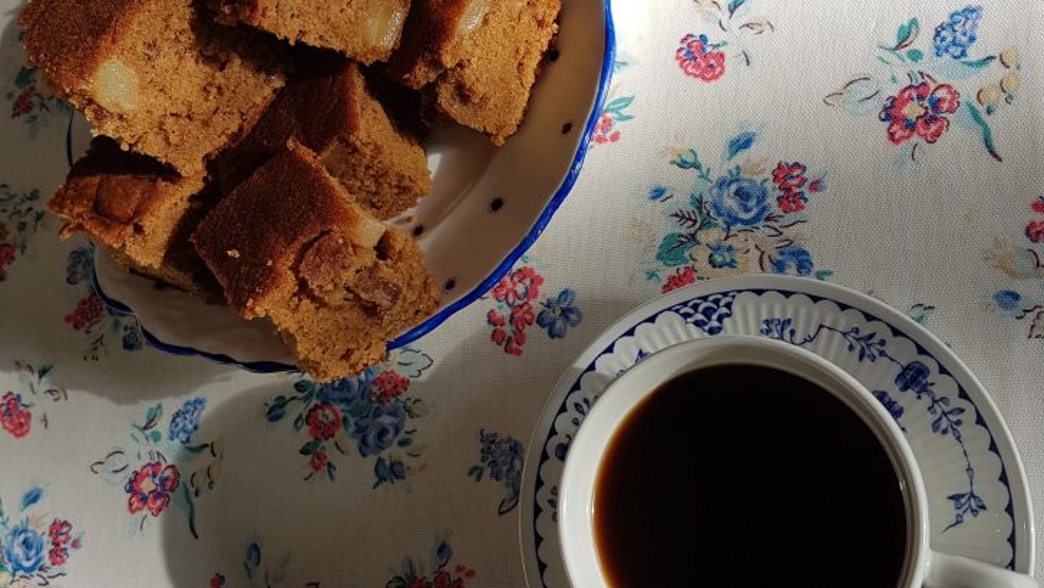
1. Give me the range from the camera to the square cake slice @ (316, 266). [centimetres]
39.7 cm
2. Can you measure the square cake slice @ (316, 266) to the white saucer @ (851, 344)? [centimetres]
15.1 cm
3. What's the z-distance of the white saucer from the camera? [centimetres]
37.6 cm
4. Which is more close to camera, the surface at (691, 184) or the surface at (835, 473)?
The surface at (835, 473)
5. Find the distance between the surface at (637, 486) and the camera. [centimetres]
36.9 cm
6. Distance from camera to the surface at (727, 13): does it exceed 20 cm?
Yes
